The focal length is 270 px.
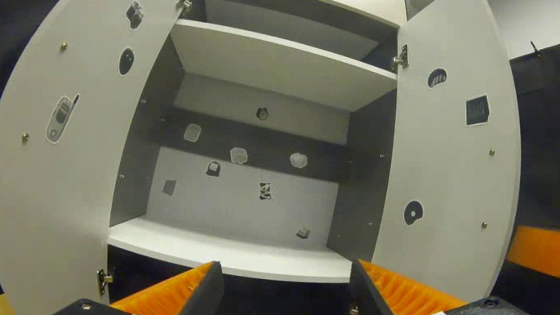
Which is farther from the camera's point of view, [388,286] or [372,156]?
[372,156]

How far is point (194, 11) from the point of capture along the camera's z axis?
1.628 ft

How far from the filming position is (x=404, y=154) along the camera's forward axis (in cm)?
41.2

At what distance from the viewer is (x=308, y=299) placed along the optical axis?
24.99 inches

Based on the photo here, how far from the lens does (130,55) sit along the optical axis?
30.0cm

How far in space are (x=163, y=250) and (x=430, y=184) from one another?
16.91 inches

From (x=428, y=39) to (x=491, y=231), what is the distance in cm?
38.3

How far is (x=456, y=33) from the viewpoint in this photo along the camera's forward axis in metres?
0.30

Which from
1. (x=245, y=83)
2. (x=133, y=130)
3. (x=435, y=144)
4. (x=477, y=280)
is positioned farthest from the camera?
(x=245, y=83)

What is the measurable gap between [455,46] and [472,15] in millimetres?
68

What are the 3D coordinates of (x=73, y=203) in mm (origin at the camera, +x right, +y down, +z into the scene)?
(-251, 69, 239)

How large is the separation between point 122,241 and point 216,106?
1.487 ft

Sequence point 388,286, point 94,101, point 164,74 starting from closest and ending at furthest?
point 388,286 < point 94,101 < point 164,74

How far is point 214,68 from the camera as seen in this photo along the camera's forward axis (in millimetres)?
603

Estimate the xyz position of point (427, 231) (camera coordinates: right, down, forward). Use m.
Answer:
(0.202, 0.121, 0.309)

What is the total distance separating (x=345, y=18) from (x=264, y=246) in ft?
2.10

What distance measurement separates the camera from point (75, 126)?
22.3 centimetres

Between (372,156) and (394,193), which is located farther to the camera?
(372,156)

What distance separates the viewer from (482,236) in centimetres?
21.5

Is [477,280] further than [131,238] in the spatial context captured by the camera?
No

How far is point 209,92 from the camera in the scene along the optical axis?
66.6 cm

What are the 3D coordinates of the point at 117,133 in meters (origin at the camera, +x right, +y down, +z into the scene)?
(-0.242, -0.035, 0.332)

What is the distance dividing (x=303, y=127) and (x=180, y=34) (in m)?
0.42
